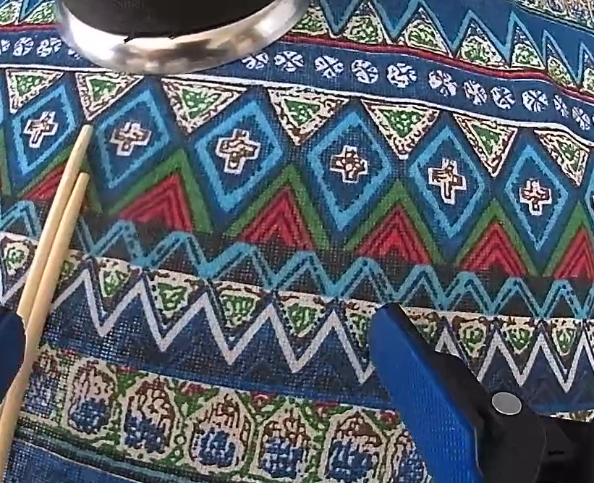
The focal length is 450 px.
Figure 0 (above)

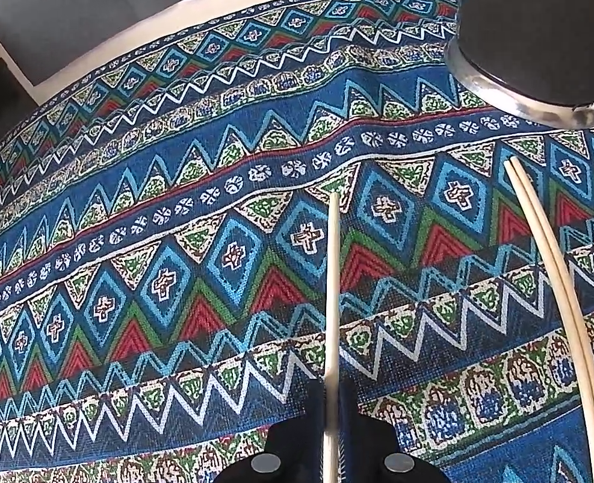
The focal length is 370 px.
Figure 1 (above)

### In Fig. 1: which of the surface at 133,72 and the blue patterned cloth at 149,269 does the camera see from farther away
The surface at 133,72.

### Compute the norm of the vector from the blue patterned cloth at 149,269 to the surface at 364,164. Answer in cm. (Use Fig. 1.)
11.5 centimeters.

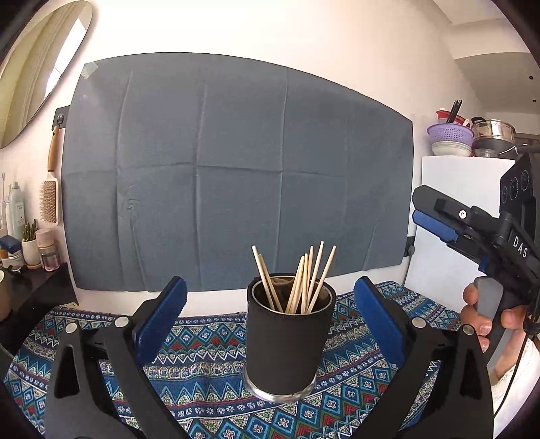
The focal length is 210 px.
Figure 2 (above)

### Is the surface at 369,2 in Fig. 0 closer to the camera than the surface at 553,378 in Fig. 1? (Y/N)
N.

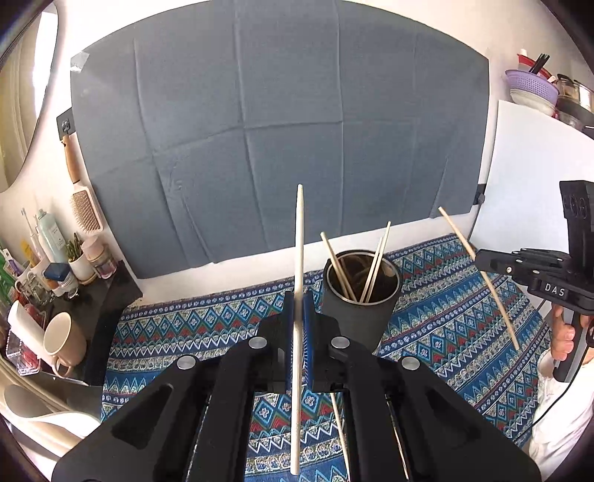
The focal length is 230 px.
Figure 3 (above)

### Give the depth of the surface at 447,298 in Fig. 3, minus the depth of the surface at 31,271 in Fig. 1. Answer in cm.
23.1 centimeters.

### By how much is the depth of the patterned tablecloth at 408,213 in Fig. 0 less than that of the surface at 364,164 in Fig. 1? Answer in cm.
3.0 centimeters.

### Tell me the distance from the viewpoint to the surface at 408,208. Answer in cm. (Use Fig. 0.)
14.3 centimeters.

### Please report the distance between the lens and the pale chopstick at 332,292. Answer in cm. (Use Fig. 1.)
14.4 centimeters.

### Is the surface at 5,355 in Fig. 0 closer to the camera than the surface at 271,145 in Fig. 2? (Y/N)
Y.

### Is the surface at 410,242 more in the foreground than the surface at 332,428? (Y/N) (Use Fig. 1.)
N.

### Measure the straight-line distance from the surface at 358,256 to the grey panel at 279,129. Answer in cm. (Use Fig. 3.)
29.2 centimeters.

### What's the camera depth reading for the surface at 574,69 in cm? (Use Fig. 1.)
14.7 centimeters.

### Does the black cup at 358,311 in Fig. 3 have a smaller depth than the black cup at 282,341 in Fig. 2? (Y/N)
N.

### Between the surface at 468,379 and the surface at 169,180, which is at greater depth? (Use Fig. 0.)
The surface at 169,180.

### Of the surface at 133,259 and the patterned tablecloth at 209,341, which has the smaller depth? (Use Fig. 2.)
The patterned tablecloth at 209,341.

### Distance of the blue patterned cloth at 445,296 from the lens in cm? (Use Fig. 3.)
43.3 centimeters.

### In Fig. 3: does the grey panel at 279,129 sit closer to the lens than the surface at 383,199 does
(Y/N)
Y.

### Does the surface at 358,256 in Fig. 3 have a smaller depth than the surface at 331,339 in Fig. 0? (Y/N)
N.

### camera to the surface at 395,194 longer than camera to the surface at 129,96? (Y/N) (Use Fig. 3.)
Y.

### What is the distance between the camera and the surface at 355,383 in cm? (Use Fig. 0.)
12.4 centimeters.

